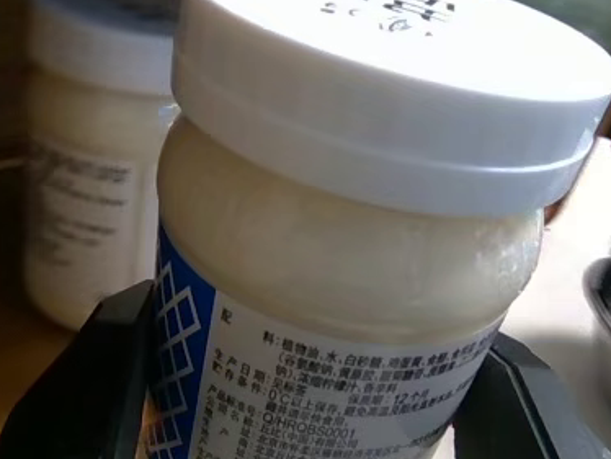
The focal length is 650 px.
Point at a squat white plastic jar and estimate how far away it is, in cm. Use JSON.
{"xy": [378, 134], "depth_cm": 6.0}
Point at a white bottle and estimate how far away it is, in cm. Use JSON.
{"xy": [102, 108], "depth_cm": 15.2}
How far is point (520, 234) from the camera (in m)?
0.074
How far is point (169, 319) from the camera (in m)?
0.085
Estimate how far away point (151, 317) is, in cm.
9.4
